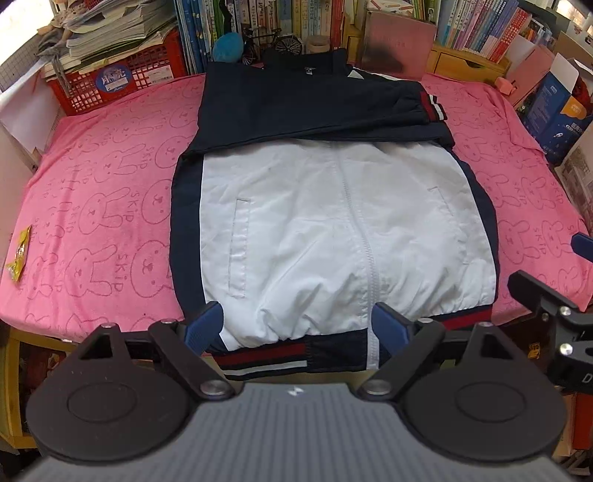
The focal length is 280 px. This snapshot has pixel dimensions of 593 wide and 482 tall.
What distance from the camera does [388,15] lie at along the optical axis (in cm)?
38.6

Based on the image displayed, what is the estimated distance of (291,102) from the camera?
1.420 feet

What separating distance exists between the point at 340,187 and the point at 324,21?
417 millimetres

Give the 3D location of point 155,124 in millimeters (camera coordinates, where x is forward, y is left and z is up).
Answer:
(447, 284, 234)

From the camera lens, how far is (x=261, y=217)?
0.336 metres

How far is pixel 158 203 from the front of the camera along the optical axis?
1.182ft

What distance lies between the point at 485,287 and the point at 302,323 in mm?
234

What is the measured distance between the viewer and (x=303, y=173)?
0.371 meters

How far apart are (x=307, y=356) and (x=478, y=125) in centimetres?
59.5

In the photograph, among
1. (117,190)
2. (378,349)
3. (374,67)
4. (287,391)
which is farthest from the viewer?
(374,67)

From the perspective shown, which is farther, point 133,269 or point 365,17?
point 365,17

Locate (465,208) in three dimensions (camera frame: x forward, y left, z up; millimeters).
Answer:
(331, -227, 50)

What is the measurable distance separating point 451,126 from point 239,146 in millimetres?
431

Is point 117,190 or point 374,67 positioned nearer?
point 117,190

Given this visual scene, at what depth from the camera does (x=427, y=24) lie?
1.274ft

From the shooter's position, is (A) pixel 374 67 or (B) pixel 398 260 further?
(A) pixel 374 67

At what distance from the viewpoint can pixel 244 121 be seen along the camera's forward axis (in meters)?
0.404

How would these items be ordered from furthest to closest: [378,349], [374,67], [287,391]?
[374,67] → [378,349] → [287,391]

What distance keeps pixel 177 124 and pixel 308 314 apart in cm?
41.4

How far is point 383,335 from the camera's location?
0.396 feet

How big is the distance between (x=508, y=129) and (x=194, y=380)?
0.752 metres

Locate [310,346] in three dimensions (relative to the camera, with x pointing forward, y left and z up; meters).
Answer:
(0.280, -0.009, -0.109)

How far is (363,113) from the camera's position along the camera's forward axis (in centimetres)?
42.4
